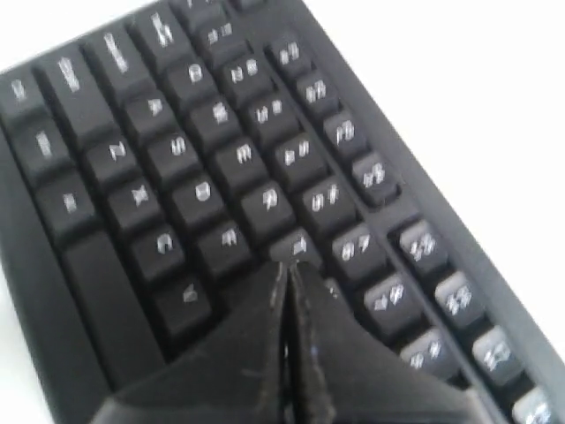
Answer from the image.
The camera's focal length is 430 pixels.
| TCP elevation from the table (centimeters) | 3.7 |
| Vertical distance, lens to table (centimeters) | 16.1 |
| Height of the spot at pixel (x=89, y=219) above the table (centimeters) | 1.8 |
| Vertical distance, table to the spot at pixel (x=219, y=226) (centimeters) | 1.9 |
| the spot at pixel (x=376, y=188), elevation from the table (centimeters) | 2.1 |
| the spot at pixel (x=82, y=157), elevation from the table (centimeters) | 1.7 |
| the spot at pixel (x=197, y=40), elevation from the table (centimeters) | 2.0 |
